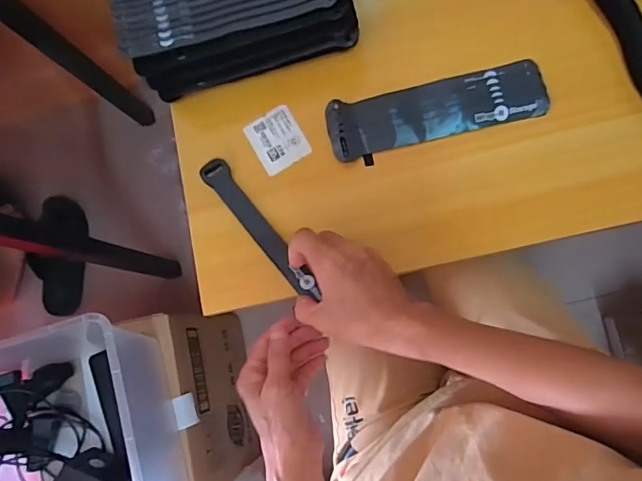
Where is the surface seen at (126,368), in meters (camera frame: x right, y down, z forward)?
(-0.224, 0.151, 0.545)

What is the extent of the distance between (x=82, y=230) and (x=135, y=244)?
0.451 ft

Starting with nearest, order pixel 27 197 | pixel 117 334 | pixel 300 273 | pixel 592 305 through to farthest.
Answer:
pixel 300 273, pixel 117 334, pixel 592 305, pixel 27 197

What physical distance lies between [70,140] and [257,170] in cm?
82.2

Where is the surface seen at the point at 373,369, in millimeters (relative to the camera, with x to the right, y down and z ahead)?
(56, 138, 478)

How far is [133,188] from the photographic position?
3.503ft

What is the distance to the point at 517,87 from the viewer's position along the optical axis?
42.5 cm

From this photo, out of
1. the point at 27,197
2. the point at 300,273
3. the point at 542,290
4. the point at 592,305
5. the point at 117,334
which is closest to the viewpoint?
the point at 300,273

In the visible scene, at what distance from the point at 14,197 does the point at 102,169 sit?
0.180m

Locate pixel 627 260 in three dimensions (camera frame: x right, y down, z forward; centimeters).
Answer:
(56.6, 3.8, 82.1)

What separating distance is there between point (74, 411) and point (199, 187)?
1.502ft

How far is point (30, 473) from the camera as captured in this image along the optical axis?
2.157 ft

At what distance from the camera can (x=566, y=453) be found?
0.257 metres

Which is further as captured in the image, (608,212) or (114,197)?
(114,197)

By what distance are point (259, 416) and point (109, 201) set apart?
2.854ft

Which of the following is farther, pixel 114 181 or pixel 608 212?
pixel 114 181

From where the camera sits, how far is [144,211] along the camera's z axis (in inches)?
41.61

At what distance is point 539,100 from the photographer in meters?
0.421

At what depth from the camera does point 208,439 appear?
2.306ft

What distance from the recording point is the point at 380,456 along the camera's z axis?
16.76 inches

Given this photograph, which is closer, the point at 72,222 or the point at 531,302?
the point at 531,302

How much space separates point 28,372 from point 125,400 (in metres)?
0.286

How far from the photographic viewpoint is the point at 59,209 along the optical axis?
1070 millimetres
